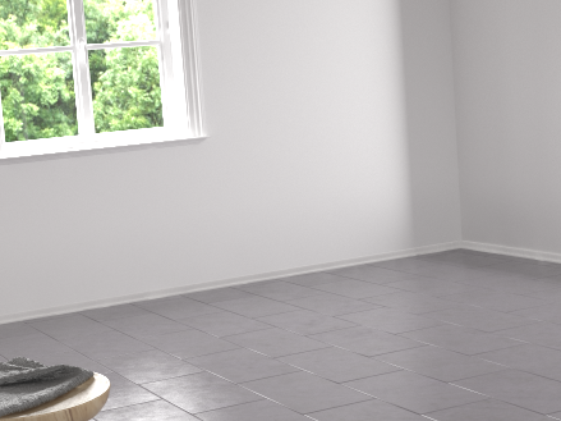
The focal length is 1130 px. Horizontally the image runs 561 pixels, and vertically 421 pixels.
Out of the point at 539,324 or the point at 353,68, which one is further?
the point at 353,68

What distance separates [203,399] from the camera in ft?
13.7

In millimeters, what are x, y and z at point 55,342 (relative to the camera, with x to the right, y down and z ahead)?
(-1059, 621, 5265)

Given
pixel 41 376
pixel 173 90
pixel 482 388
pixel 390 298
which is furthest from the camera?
pixel 173 90

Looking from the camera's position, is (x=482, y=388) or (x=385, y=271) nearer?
(x=482, y=388)

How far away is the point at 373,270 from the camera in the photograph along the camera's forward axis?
661cm

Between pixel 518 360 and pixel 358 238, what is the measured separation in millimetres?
2443

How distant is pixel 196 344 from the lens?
504 cm

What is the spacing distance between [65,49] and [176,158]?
0.84 meters

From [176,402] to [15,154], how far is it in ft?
7.51

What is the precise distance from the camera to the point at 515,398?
397cm

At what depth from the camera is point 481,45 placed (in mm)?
6825

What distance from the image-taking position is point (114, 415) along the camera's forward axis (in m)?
4.03

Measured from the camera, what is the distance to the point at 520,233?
22.1 feet

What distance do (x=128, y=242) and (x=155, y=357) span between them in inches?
53.7

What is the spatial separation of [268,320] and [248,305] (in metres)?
0.41

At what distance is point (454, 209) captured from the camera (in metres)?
7.16

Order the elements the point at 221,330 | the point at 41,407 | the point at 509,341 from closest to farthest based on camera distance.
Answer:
the point at 41,407 < the point at 509,341 < the point at 221,330

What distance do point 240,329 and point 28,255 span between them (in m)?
1.29

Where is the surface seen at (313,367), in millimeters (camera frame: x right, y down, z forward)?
(129, 623, 4525)

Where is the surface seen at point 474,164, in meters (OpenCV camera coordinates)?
(1.16, -0.28, 7.01)

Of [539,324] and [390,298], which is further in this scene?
[390,298]

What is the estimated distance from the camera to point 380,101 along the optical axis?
6.84m
